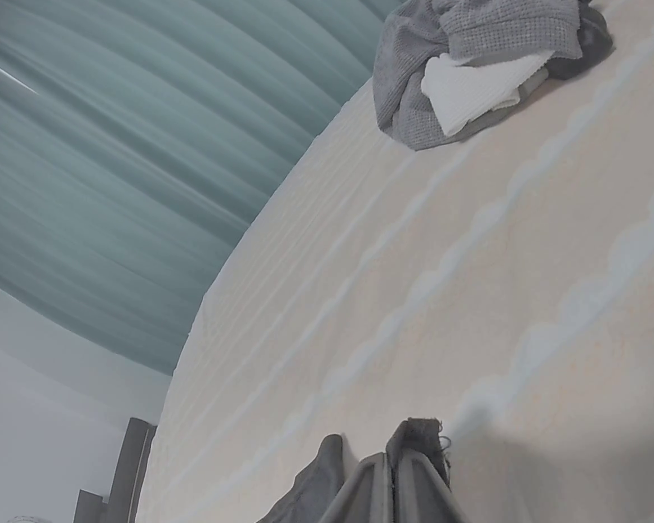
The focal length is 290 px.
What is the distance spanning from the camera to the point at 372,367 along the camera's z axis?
0.16m

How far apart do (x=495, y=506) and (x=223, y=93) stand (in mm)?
1582

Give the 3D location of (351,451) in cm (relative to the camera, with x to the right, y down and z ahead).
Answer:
(1.0, 10.0, 13.5)

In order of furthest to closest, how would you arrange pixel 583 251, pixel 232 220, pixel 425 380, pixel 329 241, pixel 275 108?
pixel 232 220 > pixel 275 108 > pixel 329 241 > pixel 425 380 > pixel 583 251

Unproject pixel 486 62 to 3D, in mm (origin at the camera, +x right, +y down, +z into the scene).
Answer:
(101, -142, 163)

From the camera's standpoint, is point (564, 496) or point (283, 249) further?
point (283, 249)

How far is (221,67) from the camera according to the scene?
3.969 ft

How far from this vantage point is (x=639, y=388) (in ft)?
0.16

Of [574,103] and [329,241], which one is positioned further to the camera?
[329,241]

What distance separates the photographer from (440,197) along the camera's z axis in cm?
19.4

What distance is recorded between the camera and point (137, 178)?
145.9cm

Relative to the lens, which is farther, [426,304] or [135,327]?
[135,327]

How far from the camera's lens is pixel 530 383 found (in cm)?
8.2

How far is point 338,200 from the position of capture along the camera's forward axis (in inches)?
15.31

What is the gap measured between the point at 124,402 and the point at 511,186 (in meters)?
2.70

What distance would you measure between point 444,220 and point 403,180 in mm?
94

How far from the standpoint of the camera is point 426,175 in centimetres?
22.9

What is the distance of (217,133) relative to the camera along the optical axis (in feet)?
4.51

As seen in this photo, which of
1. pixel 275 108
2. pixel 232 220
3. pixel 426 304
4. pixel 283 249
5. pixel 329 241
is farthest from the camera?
pixel 232 220

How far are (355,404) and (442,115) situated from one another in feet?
0.71

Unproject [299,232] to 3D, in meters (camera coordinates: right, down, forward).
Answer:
(-0.044, -0.047, 0.474)

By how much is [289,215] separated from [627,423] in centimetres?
61.9
